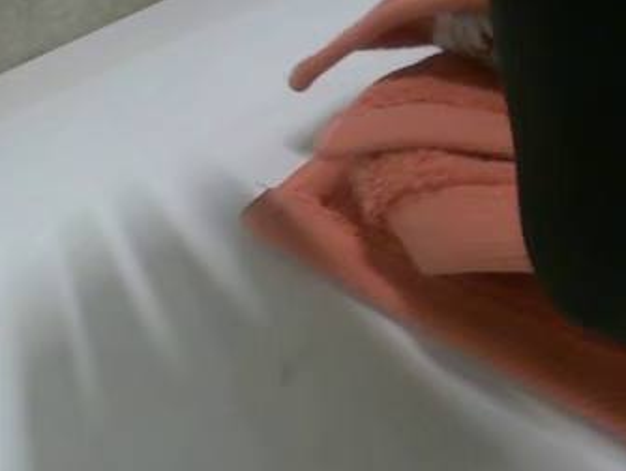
Query: how far away is pixel column 319, row 32 from the camera in this shot
Report lengths in millimetres.
Result: 427 millimeters
Query: Pixel column 154, row 15 or pixel column 102, row 87: which one is farther away from the camera?
Result: Pixel column 154, row 15
Query: Can you tell how far pixel column 165, row 30 is from the camera in millimetres?
Result: 536 millimeters
Query: How far away from the viewer does pixel column 237, row 15 sit in millimetres?
Result: 508 millimeters
Query: For this image, determine the depth of pixel column 205, row 4. Report lengths in millimetres.
Result: 569 millimeters
